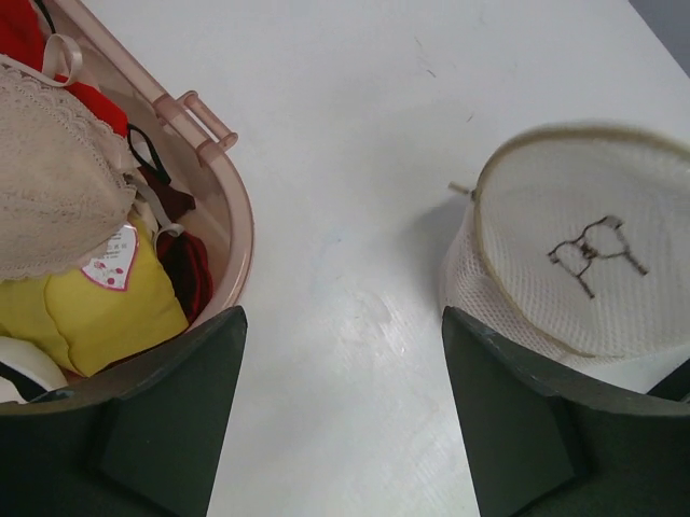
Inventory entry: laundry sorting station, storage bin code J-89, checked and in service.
Estimate depth: the yellow garment located at (x=76, y=312).
=> 0.298 metres
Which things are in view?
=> Pink tub, garments, white mesh bag, gripper fingers, white surface
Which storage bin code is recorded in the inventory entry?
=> The recorded storage bin code is J-89.
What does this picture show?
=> A pink tub of colourful garments and an open white mesh bag sit on a white surface, with two dark gripper fingers in the foreground.
Check: pixel (x=458, y=458) nearer than 0.3 metres to camera?
=> no
